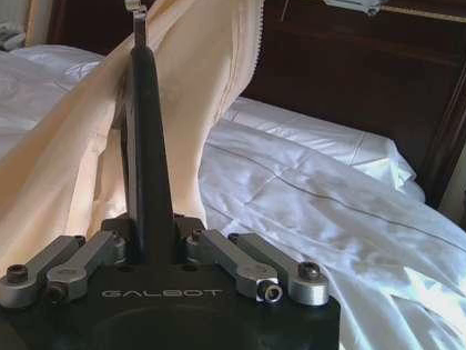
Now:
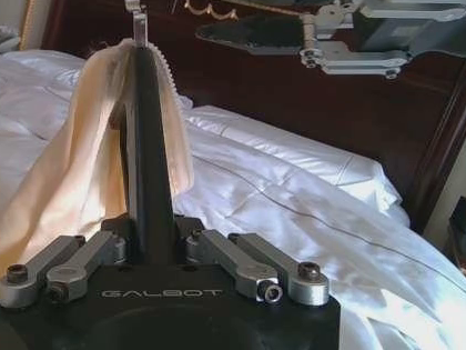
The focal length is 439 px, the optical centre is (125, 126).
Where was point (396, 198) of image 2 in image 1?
[410, 174]
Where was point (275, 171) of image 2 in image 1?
[290, 155]
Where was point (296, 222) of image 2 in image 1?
[315, 205]
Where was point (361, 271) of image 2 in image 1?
[382, 250]
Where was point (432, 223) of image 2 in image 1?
[447, 197]
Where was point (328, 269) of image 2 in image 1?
[350, 250]
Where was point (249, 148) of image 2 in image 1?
[261, 133]
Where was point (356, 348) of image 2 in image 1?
[383, 326]
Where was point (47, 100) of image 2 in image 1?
[59, 97]
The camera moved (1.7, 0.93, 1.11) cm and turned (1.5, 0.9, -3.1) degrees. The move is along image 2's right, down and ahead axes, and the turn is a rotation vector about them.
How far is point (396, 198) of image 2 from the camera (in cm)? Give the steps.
In image 1: (410, 174)
Lens distortion: small
Corrected for the turn = (410, 174) rotated by (-1.5, -0.9, 3.1) degrees = (398, 200)
Shift in x = 398 - 396 = 2 px, too small to triangulate
Depth by eye ~ 140.5 cm
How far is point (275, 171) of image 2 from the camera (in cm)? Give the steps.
In image 1: (290, 155)
Lens distortion: small
Corrected for the turn = (290, 155) rotated by (-1.5, -0.9, 3.1) degrees = (280, 175)
Shift in x = 280 - 275 = 5 px, too small to triangulate
Depth by eye ~ 100.9 cm
